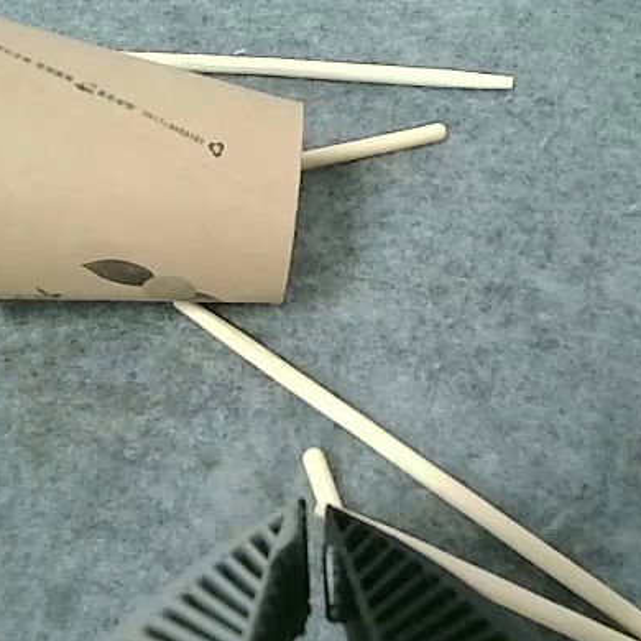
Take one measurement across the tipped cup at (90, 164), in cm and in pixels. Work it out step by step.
True size ~ 5.0 cm
Opposite edges: (90, 45), (90, 299)
Size in pixels = 299 - 45 = 254 px
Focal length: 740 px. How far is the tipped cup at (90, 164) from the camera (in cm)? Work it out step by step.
Depth = focal length * true size / size in pixels = 740 * 5.0 / 254 = 14.6 cm
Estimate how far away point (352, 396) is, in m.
0.175
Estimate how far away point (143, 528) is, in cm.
16.2
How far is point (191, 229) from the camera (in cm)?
15.3
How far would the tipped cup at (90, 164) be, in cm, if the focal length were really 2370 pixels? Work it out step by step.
Depth = focal length * true size / size in pixels = 2370 * 5.0 / 254 = 46.7 cm
